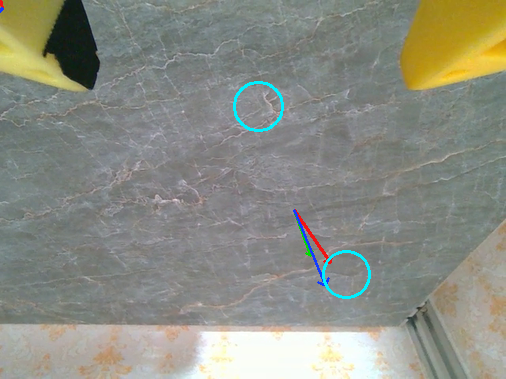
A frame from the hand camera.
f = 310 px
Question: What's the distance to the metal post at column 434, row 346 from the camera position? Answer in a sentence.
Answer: Measured from the camera, the metal post at column 434, row 346 is 0.424 meters away.

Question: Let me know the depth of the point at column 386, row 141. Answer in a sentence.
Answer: The point at column 386, row 141 sits 0.210 meters from the camera.

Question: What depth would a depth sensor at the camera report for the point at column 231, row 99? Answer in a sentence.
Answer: The point at column 231, row 99 has a depth from the camera of 0.183 meters.

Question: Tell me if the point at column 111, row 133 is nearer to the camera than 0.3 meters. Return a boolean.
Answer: True

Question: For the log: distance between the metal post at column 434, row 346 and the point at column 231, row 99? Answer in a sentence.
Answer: The Euclidean distance from the metal post at column 434, row 346 to the point at column 231, row 99 measures 0.445 meters.

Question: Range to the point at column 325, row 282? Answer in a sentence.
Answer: In camera coordinates, the point at column 325, row 282 has a depth of 0.332 meters.

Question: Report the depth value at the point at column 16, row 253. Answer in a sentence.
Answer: From where the picture was taken, the point at column 16, row 253 is about 0.269 meters away.

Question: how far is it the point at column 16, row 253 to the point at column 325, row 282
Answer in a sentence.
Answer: The direct distance between the point at column 16, row 253 and the point at column 325, row 282 works out to 0.294 meters.

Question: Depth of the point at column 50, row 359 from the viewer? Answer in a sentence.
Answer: The camera is separated from the point at column 50, row 359 by 0.371 meters.

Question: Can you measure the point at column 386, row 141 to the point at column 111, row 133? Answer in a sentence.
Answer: The distance of the point at column 386, row 141 from the point at column 111, row 133 is about 0.180 meters.

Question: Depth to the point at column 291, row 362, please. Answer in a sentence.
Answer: The photo places the point at column 291, row 362 at a depth of 0.407 meters.

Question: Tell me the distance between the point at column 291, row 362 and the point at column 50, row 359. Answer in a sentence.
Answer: As the crow flies, the point at column 291, row 362 to the point at column 50, row 359 is 0.297 meters.

